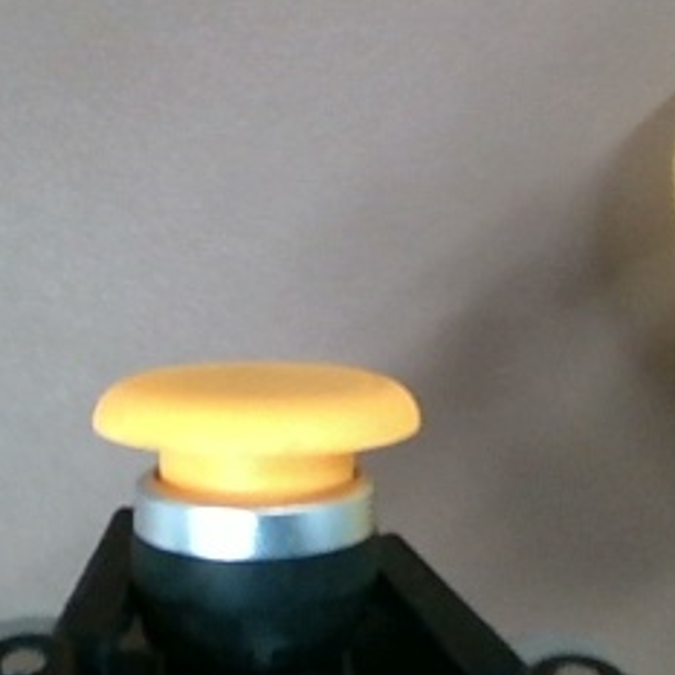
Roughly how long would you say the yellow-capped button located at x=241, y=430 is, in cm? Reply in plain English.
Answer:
In real life, the yellow-capped button located at x=241, y=430 is about 3.5 centimeters long.
